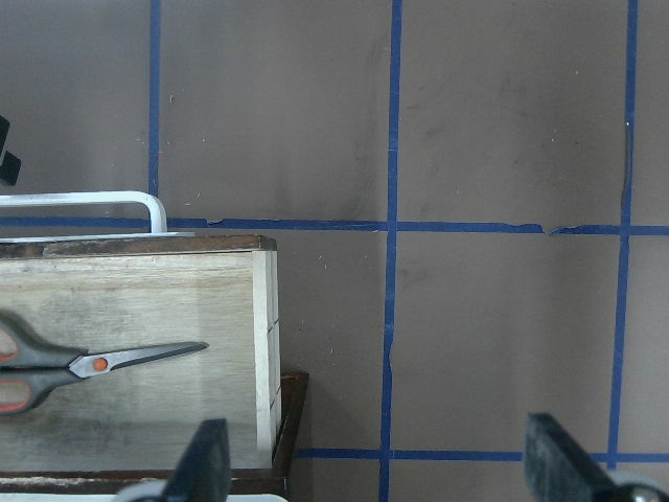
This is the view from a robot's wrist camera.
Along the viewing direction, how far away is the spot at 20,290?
Close to 38.1 centimeters.
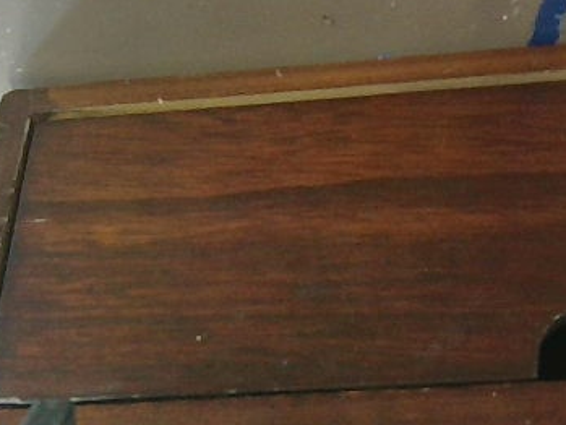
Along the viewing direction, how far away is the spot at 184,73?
Close to 25.8 centimeters.
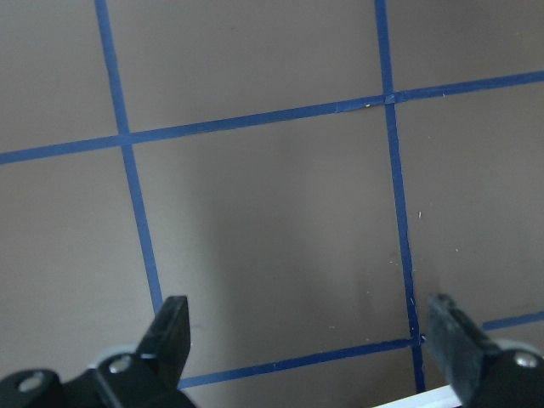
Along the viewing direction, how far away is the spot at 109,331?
Close to 37.5 centimeters.
